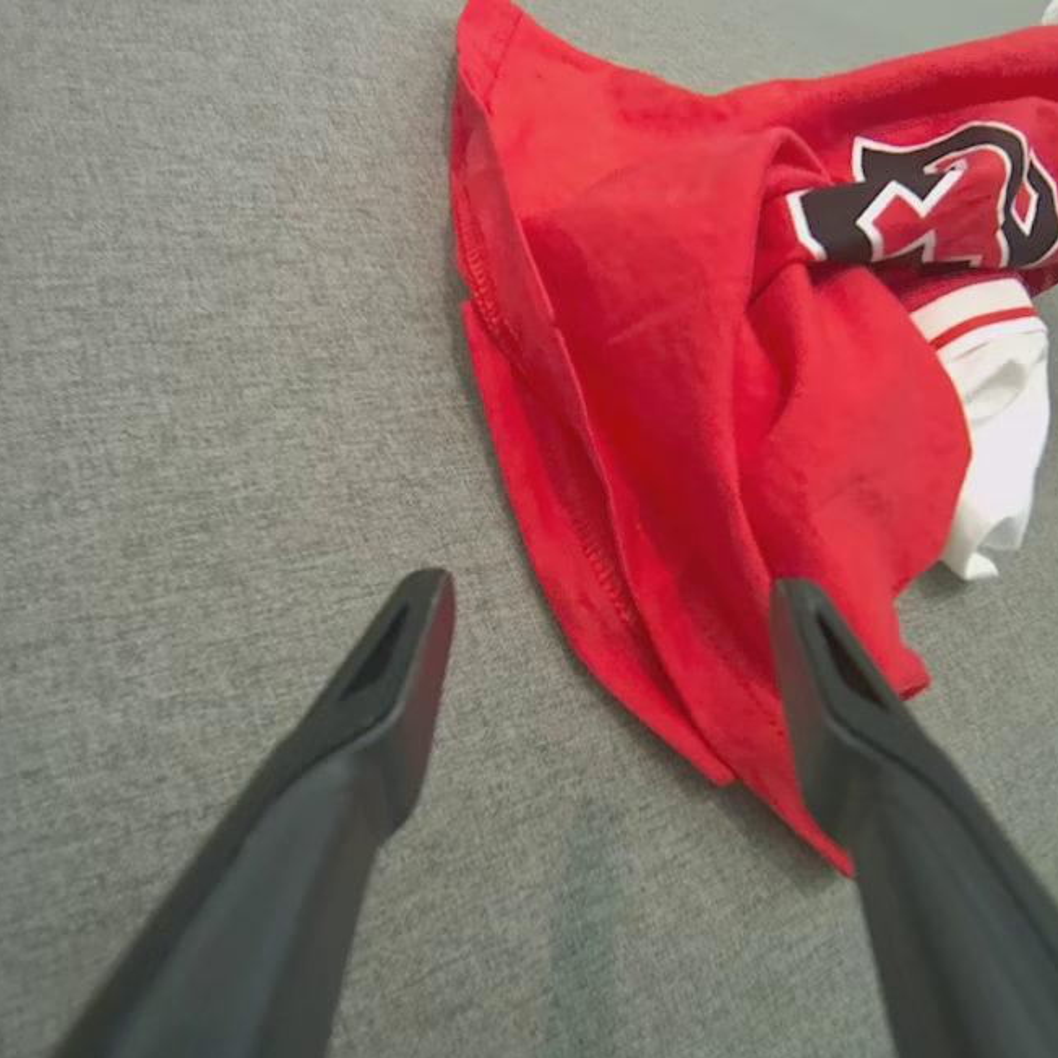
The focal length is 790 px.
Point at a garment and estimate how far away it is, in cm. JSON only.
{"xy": [683, 325], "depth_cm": 15.4}
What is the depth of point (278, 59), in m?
0.198
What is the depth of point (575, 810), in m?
0.137
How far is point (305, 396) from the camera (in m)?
0.152
